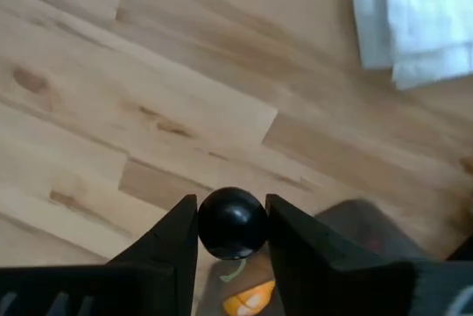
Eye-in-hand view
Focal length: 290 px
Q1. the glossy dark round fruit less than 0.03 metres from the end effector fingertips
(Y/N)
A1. Y

